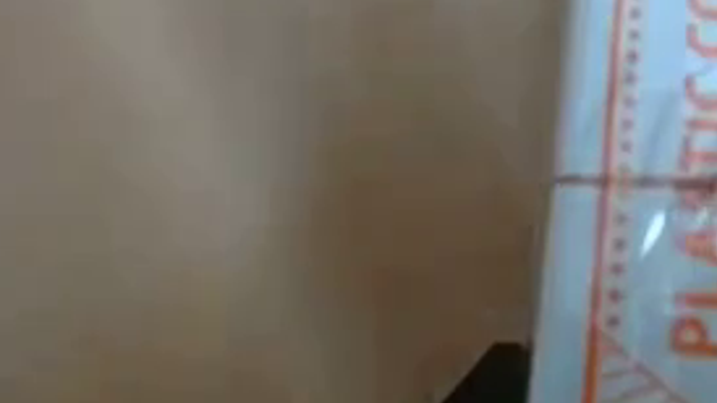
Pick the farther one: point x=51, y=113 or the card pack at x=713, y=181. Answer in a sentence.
In terms of distance to the camera, between point x=51, y=113 and the card pack at x=713, y=181 the larger belongs to point x=51, y=113.
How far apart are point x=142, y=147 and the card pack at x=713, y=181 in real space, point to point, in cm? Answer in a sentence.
Between point x=142, y=147 and the card pack at x=713, y=181, the distance is 8cm.
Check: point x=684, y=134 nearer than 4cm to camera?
nope
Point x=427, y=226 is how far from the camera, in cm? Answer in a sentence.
The camera sees point x=427, y=226 at a depth of 12cm.
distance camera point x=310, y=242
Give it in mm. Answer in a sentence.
In this image, the depth of point x=310, y=242 is roughly 121mm.
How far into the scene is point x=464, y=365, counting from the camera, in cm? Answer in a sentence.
From where the picture was taken, point x=464, y=365 is about 12cm away.
